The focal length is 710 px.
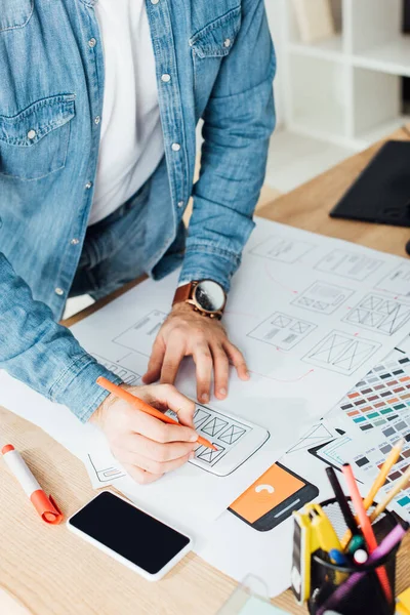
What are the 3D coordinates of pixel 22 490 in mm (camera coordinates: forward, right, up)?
(942, -243, -243)

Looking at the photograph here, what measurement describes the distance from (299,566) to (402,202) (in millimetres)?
1007

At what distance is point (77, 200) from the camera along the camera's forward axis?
1247mm

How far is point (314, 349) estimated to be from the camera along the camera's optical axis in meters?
1.13

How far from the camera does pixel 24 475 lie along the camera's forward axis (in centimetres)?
94

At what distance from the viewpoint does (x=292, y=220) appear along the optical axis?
60.6 inches

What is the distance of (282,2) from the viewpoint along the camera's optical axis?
12.0 ft

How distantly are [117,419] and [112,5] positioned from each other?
651mm

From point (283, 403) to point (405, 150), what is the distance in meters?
0.97

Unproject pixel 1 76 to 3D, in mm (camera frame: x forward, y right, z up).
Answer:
(1019, -292, 331)

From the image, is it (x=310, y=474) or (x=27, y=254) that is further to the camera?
(x=27, y=254)

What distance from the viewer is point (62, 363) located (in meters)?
1.03

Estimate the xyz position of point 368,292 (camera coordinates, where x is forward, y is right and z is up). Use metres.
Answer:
(1.26, 0.29, 0.03)

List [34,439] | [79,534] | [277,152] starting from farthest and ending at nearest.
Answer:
[277,152] → [34,439] → [79,534]

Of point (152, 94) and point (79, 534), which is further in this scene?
point (152, 94)

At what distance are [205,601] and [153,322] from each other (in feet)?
1.92

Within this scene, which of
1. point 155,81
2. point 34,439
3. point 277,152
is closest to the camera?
point 34,439

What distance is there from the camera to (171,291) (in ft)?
4.47

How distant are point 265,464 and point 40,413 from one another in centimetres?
37

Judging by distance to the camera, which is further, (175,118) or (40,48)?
(175,118)

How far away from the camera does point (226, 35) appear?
1.25 metres

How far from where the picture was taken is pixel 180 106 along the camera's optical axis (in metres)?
1.25

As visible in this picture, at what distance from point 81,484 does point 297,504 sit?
29 centimetres
